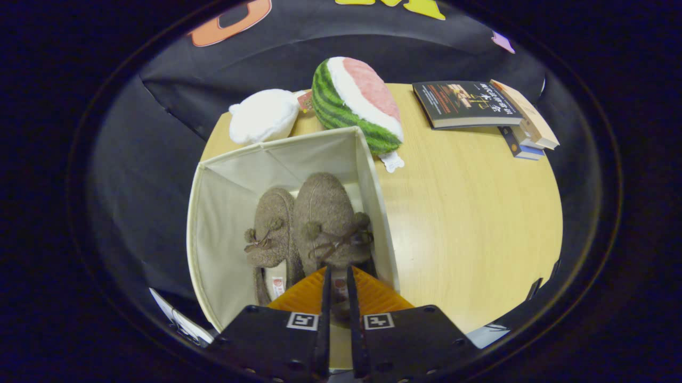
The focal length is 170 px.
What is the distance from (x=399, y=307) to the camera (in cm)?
7.1

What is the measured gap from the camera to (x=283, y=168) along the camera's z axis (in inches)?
7.90

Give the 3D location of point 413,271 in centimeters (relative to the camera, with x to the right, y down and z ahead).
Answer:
(11.1, 14.4, 24.0)

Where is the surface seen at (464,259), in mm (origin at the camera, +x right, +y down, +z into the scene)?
(215, 136, 232)

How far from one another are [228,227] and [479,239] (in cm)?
41.9

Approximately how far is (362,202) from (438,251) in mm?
164

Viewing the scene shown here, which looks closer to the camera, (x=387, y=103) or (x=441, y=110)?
(x=387, y=103)

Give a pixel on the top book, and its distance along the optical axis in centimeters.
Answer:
[466, 103], 26.5 centimeters

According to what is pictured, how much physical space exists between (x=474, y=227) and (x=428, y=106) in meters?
0.307

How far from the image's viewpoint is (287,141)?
143 mm

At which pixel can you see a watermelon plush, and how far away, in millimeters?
(357, 103), 212 millimeters

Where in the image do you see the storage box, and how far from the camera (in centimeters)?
(224, 223), 18.6 centimeters

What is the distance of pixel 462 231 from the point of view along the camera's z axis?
0.822 feet

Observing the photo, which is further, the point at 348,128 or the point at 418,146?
the point at 418,146

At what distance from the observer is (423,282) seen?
0.231 metres

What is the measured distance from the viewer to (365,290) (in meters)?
0.097

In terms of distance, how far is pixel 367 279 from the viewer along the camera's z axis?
11.3 centimetres

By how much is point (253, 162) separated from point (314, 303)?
173 mm

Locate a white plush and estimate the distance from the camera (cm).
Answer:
(264, 114), 26.3 cm

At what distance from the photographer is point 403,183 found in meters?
0.292

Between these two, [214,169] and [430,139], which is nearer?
[214,169]
